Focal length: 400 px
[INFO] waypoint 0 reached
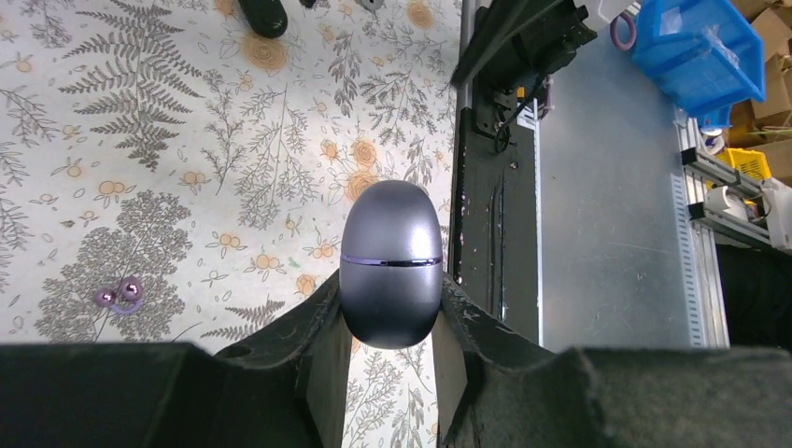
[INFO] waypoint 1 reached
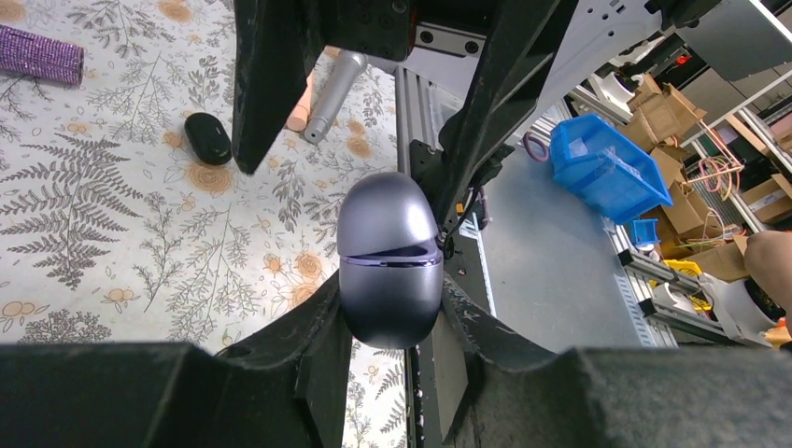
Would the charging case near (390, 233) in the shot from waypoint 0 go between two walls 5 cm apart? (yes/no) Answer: Yes
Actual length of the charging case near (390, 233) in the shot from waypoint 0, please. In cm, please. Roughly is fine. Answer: Approx. 5 cm
